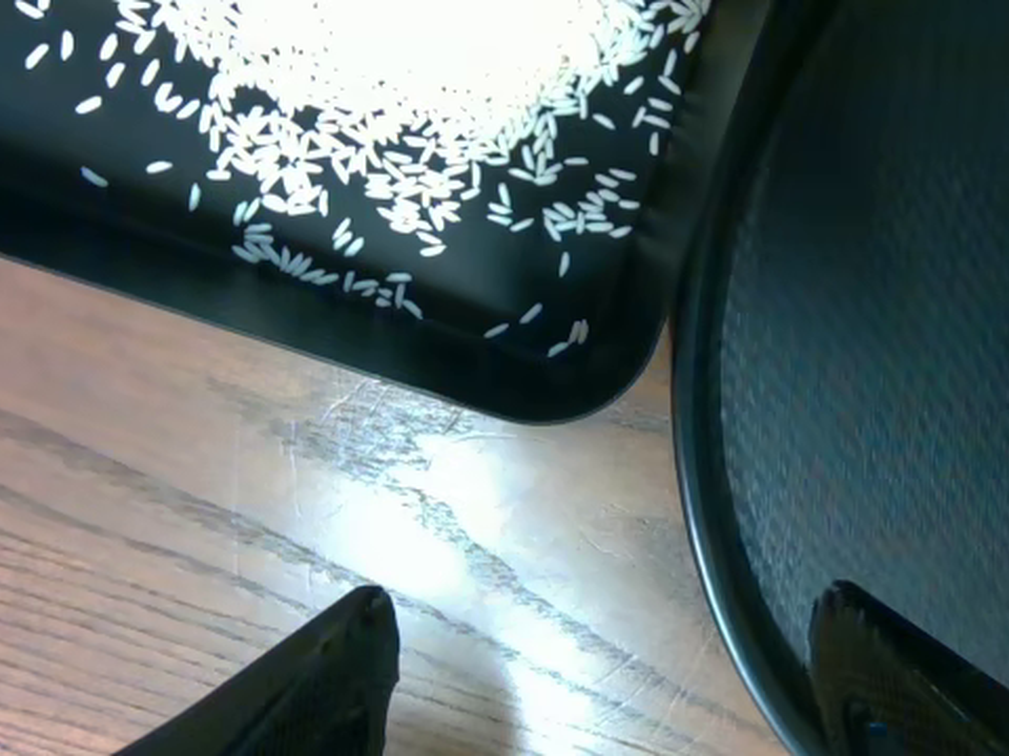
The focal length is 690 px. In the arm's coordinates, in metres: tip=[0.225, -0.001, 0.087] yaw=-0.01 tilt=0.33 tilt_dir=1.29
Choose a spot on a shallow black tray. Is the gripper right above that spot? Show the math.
Shallow black tray: at (539, 389)
Spot straight below the gripper: (567, 448)
Error right in the image ≈ -0.008 m
Error up in the image ≈ 0.020 m
Image right, in the arm's axes = (cos(yaw), sin(yaw)) = (cos(-0.01), sin(-0.01)) = (1.000, -0.010)
Image up, in the arm's axes = (-sin(yaw), cos(yaw)) = (0.010, 1.000)
Move = error right · image right + error up · image up = -0.008 · (1.000, -0.010) + 0.020 · (0.010, 1.000) = (-0.008, 0.020) m
Target = tip + move = (0.225, -0.001) + (-0.008, 0.020) = (0.217, 0.019) m
Length of the move = √((-0.008)² + 0.020²) = 0.022 m
Lined up (within 0.02 m)? 0.022 ≥ 0.02, so no
